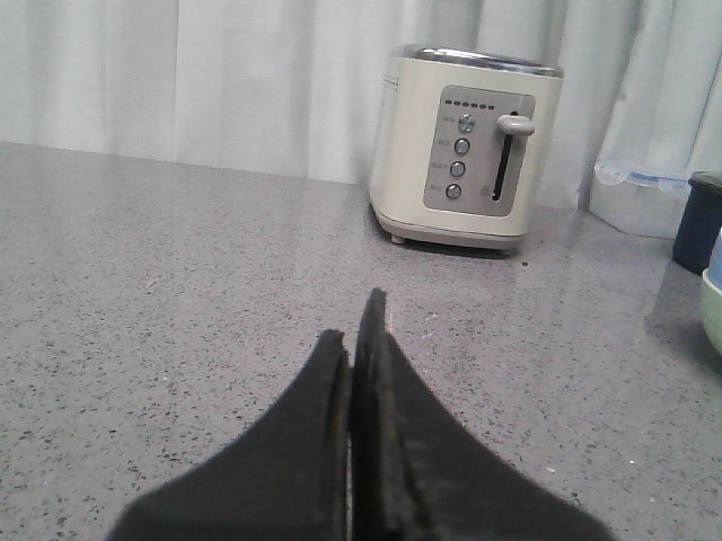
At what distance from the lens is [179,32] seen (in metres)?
0.70

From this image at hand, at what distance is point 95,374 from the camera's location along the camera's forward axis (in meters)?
0.28

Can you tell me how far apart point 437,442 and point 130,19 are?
75.2 centimetres

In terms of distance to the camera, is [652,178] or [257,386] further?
[652,178]

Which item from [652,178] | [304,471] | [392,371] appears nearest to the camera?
[304,471]

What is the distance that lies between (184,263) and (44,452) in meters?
0.22

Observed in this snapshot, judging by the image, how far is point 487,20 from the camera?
72.6cm

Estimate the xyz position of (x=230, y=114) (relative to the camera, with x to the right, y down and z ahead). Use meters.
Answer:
(-0.175, -0.175, 0.739)

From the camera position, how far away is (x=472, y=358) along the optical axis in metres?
0.34

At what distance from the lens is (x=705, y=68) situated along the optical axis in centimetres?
73.7

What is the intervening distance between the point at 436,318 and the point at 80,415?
0.744 ft

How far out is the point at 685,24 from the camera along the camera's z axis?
0.72 metres

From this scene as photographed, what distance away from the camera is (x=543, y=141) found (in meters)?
0.50

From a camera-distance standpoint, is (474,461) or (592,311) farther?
(592,311)

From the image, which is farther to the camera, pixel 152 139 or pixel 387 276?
pixel 152 139

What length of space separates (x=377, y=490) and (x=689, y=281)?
57.0 centimetres

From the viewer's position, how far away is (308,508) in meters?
0.06

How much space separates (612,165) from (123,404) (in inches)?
26.58

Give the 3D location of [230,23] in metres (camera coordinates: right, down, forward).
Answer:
(-0.165, -0.280, 0.701)

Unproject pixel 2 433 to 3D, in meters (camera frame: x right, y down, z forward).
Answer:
(-0.150, 0.078, 0.232)

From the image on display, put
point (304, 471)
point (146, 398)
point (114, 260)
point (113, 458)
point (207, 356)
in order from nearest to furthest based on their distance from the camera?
1. point (304, 471)
2. point (113, 458)
3. point (146, 398)
4. point (207, 356)
5. point (114, 260)

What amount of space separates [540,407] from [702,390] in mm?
118

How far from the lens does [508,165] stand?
0.49m
